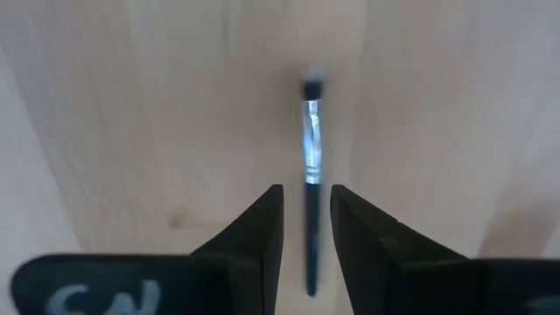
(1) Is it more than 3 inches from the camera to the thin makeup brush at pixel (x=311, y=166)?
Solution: yes
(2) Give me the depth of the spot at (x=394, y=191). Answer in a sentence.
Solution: The depth of the spot at (x=394, y=191) is 15.7 centimetres.
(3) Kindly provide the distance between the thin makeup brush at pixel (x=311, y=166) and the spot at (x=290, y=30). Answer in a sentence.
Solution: The segment joining the thin makeup brush at pixel (x=311, y=166) and the spot at (x=290, y=30) has a length of 6.3 centimetres.
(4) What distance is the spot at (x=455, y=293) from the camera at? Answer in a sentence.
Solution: In camera coordinates, the spot at (x=455, y=293) has a depth of 4.2 centimetres.
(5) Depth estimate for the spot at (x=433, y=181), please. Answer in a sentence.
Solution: The range from the camera to the spot at (x=433, y=181) is 15.9 centimetres.
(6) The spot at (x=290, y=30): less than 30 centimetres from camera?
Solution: yes
